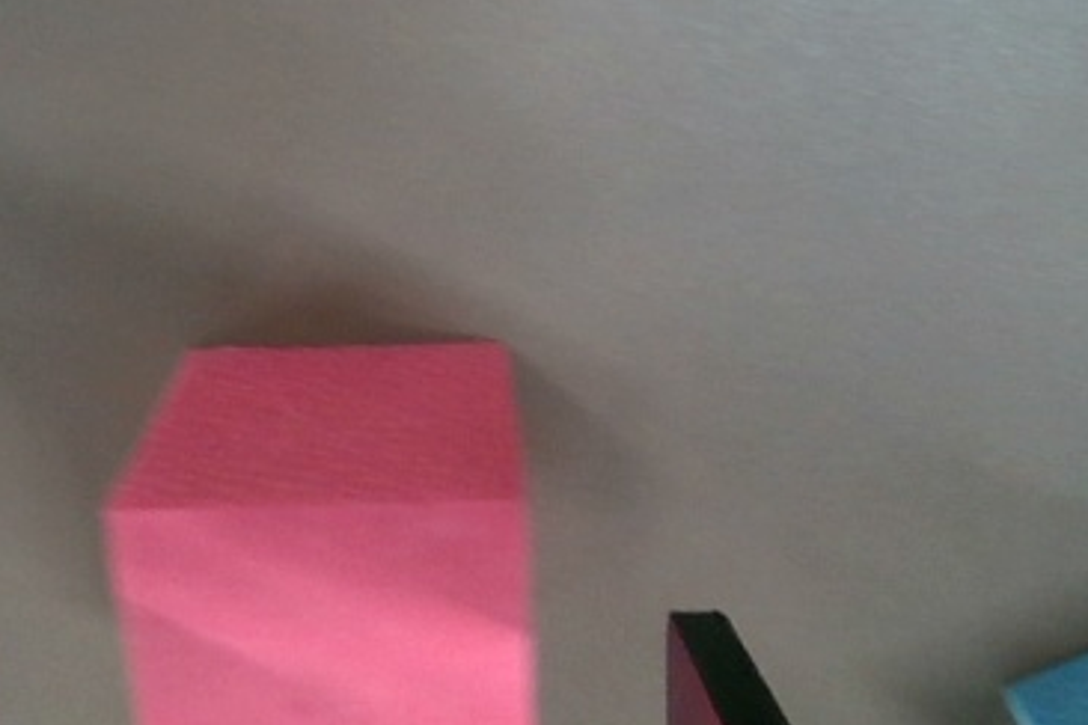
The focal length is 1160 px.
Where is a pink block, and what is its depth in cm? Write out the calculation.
Position in the image: (316, 512)
Edge pixels: (119, 604), (529, 594)
Apparent size = √((529 - 119)² + (604 - 594)²) = 410 px
Physical size ≈ 6.0 cm
Depth = focal length × physical size / apparent size = 1160 × 6.0 / 410 = 17.0 cm
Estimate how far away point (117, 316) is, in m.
0.215
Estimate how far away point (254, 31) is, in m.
0.200
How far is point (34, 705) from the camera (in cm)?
23.8
